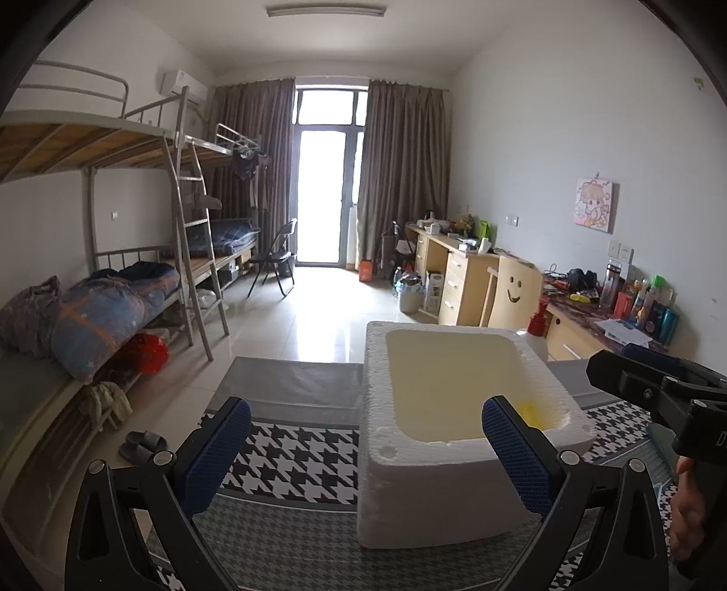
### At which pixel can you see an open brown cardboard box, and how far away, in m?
Open brown cardboard box not visible.

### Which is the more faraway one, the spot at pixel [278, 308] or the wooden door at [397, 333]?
Not in view.

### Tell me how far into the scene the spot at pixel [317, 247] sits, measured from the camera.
About 3.74 m.

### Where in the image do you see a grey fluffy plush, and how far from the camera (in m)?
Not in view.

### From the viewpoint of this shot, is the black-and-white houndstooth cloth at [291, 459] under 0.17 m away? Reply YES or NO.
NO.

